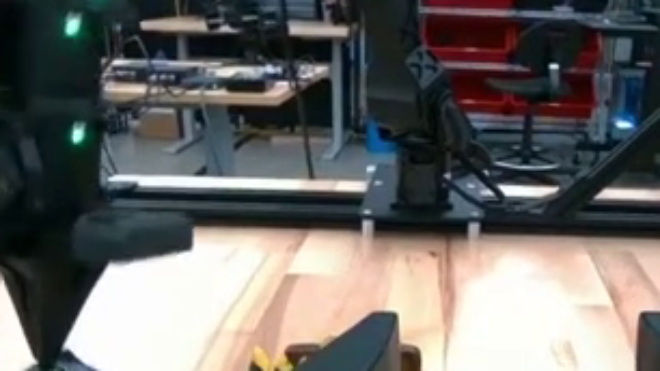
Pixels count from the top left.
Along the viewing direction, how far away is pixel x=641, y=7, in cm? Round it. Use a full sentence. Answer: Pixel x=641, y=7 is at a depth of 368 cm.
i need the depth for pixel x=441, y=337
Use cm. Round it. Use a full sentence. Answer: Measured from the camera, pixel x=441, y=337 is 49 cm away.
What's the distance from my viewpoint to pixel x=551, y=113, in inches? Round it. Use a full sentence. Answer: Looking through the camera, pixel x=551, y=113 is about 143 in away.
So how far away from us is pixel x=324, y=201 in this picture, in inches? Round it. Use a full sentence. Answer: In camera coordinates, pixel x=324, y=201 has a depth of 30 in.
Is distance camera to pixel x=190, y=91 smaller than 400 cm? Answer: yes
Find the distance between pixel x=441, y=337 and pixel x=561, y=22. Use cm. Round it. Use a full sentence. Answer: Measured point to point, pixel x=441, y=337 and pixel x=561, y=22 are 337 cm apart.
